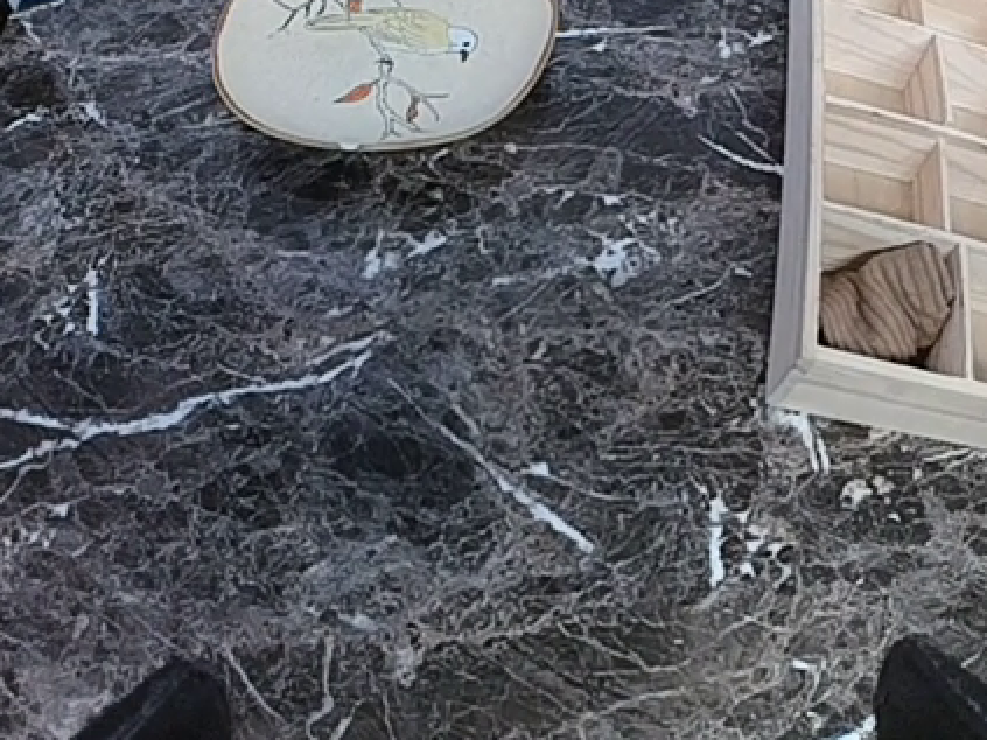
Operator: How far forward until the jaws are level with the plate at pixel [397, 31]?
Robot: 0.406 m
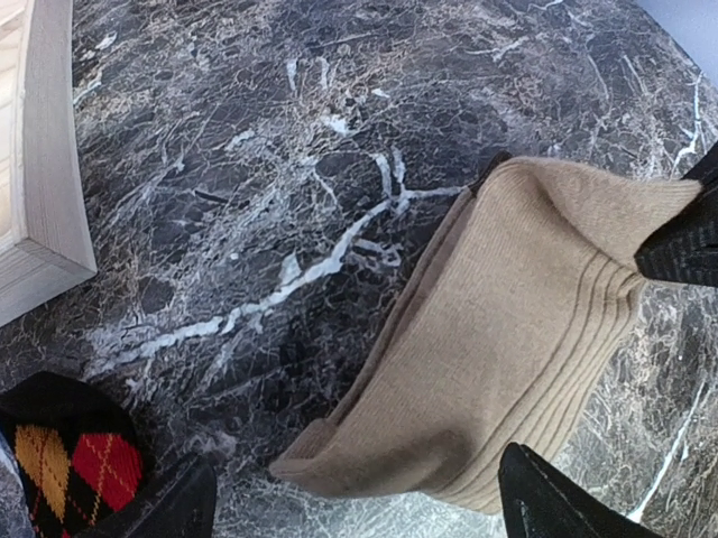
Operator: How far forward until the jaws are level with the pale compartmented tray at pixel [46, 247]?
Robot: 0.039 m
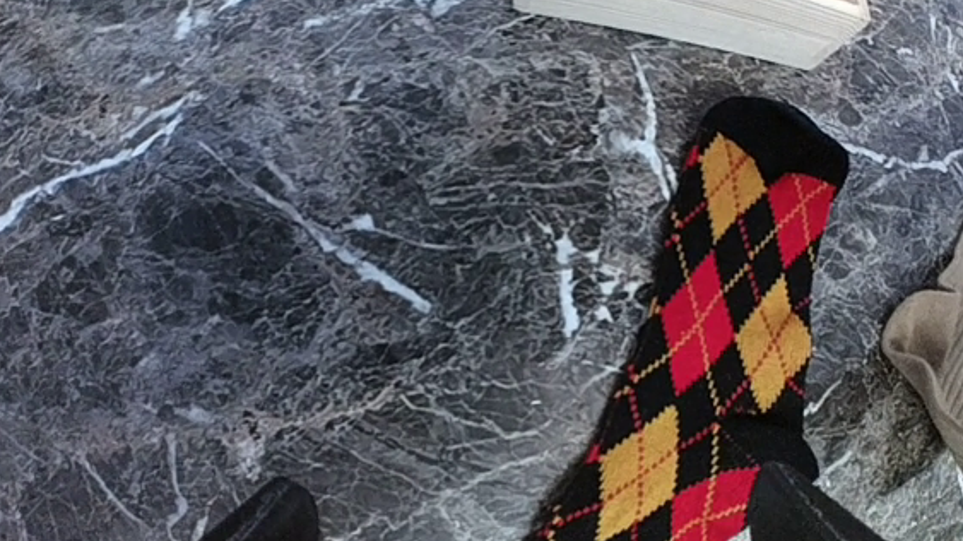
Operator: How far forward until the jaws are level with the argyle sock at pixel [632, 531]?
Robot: 0.066 m
